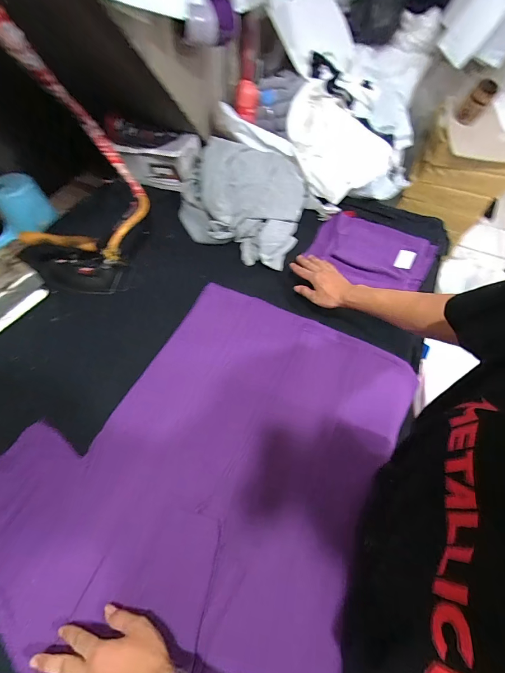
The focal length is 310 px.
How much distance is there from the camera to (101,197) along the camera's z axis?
1.02 metres

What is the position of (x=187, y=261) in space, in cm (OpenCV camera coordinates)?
(-17.3, -19.8, 83.5)

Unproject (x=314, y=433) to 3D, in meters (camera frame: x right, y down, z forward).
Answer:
(0.123, 0.193, 0.628)

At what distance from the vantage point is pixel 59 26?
62.7 cm

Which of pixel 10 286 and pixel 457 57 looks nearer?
pixel 10 286

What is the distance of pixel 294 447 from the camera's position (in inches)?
24.34

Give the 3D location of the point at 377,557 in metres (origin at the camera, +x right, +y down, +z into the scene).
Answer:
(0.207, 0.366, 0.520)

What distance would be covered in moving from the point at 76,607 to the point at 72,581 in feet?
0.11

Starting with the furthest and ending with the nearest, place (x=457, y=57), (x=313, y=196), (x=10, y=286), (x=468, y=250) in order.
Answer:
(x=468, y=250) → (x=457, y=57) → (x=313, y=196) → (x=10, y=286)

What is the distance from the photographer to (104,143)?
0.79 m

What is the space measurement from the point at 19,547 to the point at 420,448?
2.287 ft

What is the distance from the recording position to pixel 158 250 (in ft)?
2.74

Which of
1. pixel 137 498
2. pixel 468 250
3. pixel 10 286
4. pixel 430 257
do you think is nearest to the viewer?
pixel 137 498

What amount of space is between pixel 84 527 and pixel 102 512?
3.2 centimetres

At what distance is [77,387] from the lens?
805 millimetres

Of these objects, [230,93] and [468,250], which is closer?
[230,93]

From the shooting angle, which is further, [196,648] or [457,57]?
[457,57]

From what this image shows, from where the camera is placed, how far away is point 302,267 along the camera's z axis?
0.72 m

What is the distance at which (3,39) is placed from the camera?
0.45 m

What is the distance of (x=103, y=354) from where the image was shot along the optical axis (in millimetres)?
829

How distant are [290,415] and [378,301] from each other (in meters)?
0.28

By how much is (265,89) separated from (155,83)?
1.162ft

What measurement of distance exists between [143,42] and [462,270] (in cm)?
164.1
